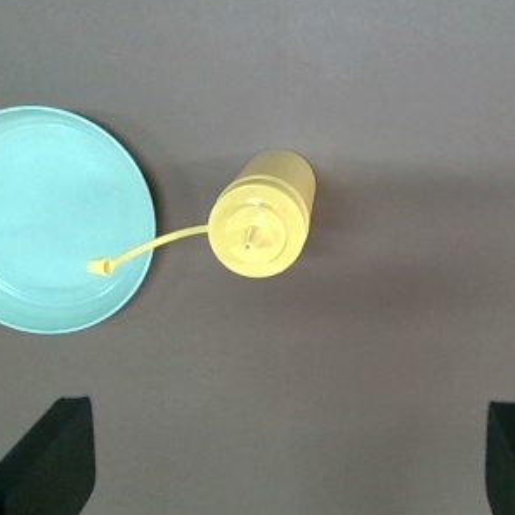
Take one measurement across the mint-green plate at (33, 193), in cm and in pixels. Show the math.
Real size ~ 19.7 cm
Opposite edges: (21, 330), (56, 110)
Size in pixels = sqrt((56 - 21)**2 + (330 - 110)**2) = 223 px
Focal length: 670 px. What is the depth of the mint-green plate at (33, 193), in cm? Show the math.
Distance = focal length * real size / size in pixels = 670 * 19.7 / 223 = 59.2 cm
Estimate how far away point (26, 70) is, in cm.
57.1
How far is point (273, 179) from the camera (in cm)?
44.2
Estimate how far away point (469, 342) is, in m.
0.602
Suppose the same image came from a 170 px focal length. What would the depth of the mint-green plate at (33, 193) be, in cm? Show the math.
Distance = focal length * real size / size in pixels = 170 * 19.7 / 223 = 15.0 cm
